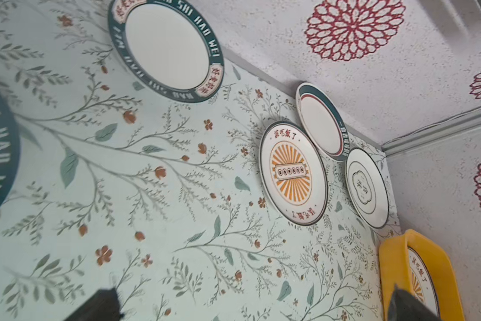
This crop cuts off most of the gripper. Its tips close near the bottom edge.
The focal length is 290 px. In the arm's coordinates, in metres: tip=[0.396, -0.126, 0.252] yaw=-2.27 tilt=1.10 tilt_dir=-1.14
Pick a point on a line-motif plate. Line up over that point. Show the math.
Line-motif plate: pixel (292, 169)
Where the gripper would land: (72, 303)
Gap right in the picture ~ 0.307 m
Gap up in the picture ~ 0.198 m
Picture right, in the arm's axes = (cos(yaw), sin(yaw)) = (cos(-2.27), sin(-2.27)) = (-0.644, -0.765)
Picture up, in the arm's axes = (-sin(yaw), cos(yaw)) = (0.765, -0.644)
Move = gap right * picture right + gap up * picture up = 0.307 * (-0.644, -0.765) + 0.198 * (0.765, -0.644) = (-0.046, -0.362) m
New position = tip + move = (0.396, -0.126) + (-0.046, -0.362) = (0.350, -0.488) m
Length of the move = sqrt((-0.046)**2 + (-0.362)**2) = 0.365 m
Lined up before moving (within 0.02 m)? 0.365 >= 0.02, so no
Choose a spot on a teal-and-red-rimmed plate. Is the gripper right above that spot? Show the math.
Teal-and-red-rimmed plate: pixel (163, 38)
Where the gripper would land: (72, 303)
Gap right in the picture ~ 0.039 m
Gap up in the picture ~ 0.322 m
Picture right, in the arm's axes = (cos(yaw), sin(yaw)) = (cos(-2.27), sin(-2.27)) = (-0.644, -0.765)
Picture up, in the arm's axes = (-sin(yaw), cos(yaw)) = (0.765, -0.644)
Move = gap right * picture right + gap up * picture up = 0.039 * (-0.644, -0.765) + 0.322 * (0.765, -0.644) = (0.221, -0.237) m
New position = tip + move = (0.396, -0.126) + (0.221, -0.237) = (0.617, -0.363) m
Length of the move = sqrt(0.221**2 + (-0.237)**2) = 0.324 m
Lined up (within 0.02 m)? 0.324 >= 0.02, so no
